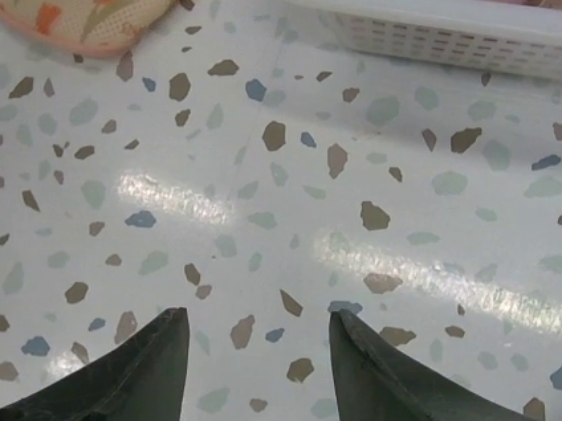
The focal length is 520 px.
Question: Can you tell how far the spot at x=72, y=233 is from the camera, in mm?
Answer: 324 mm.

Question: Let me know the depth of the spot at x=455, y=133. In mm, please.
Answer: 310 mm.

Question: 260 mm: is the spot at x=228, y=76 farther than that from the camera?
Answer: Yes.

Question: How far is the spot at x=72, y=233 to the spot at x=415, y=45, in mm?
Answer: 230 mm.

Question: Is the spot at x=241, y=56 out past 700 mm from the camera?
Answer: No.

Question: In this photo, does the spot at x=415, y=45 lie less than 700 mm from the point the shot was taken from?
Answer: Yes.

